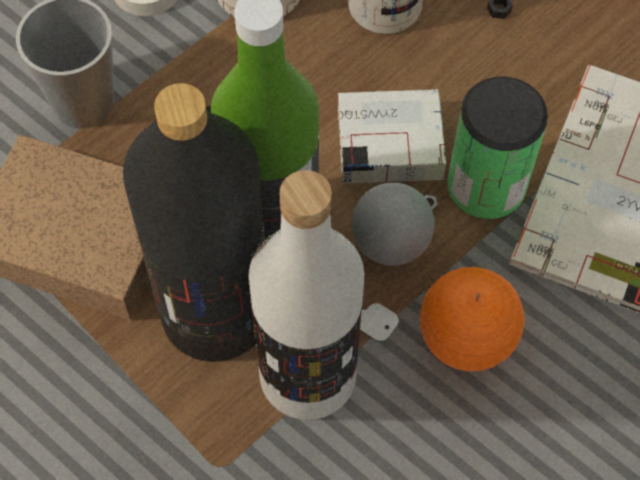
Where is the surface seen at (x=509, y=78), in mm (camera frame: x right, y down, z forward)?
(146, -124, 1009)

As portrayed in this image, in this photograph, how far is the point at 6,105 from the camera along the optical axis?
1140mm

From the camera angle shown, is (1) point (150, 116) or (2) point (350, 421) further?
(1) point (150, 116)

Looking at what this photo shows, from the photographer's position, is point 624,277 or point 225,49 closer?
point 624,277

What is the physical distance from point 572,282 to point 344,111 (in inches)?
9.30

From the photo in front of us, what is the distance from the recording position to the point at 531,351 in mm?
1042

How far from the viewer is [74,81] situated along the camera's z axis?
1.047 meters

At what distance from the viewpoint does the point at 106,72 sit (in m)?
1.072

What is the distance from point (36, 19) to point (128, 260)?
0.707ft

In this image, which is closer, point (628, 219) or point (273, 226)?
point (273, 226)

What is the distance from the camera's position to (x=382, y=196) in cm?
102.9

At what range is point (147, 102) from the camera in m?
1.141

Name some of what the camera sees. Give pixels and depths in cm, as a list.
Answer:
- key (378, 322): 104.8 cm
- bottle (197, 223): 82.4 cm

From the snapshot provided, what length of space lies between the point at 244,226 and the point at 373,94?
0.966 feet

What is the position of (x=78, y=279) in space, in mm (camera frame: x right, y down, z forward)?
(-188, 31, 1021)

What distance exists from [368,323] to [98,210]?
23.4 cm

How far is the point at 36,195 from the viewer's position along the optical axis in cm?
105.3

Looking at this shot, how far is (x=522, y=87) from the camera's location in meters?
1.005
